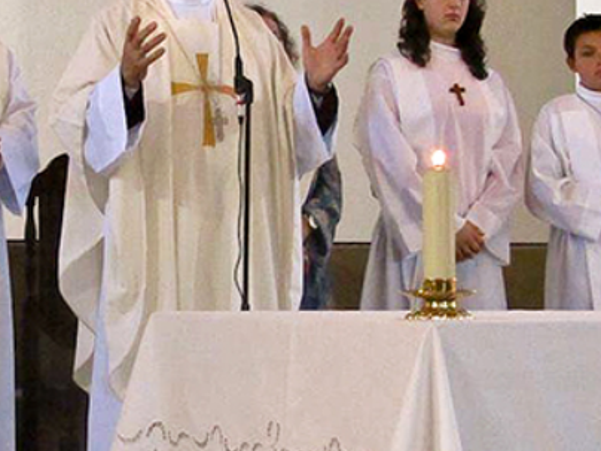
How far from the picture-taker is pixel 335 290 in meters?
7.60

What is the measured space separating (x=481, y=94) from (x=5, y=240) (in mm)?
1619

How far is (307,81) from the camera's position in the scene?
5.49m

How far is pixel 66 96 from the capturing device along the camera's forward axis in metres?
5.65

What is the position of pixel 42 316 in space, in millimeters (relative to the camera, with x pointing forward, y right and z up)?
(6451, -857, -302)

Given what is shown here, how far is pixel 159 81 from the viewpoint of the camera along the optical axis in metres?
5.70

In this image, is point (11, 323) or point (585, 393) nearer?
point (585, 393)

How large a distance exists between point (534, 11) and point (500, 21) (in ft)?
0.55

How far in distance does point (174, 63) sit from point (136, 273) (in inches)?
25.6

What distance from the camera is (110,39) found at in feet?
18.9

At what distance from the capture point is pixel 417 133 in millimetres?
6334

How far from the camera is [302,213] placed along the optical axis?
656 centimetres

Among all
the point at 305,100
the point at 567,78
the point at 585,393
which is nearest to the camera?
the point at 585,393

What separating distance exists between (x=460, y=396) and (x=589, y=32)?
13.0ft

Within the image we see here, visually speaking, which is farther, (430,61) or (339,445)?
(430,61)

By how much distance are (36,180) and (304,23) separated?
9.35ft

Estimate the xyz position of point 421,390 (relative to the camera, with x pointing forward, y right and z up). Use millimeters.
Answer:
(3015, 186, -253)

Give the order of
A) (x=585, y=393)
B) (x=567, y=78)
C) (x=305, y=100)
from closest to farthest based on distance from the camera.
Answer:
(x=585, y=393) → (x=305, y=100) → (x=567, y=78)

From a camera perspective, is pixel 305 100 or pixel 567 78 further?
pixel 567 78

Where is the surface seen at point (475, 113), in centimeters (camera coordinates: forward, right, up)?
(635, 57, 36)

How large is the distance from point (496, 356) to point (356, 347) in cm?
30

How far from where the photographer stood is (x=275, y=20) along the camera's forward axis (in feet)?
21.9

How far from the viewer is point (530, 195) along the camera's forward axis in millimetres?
6638
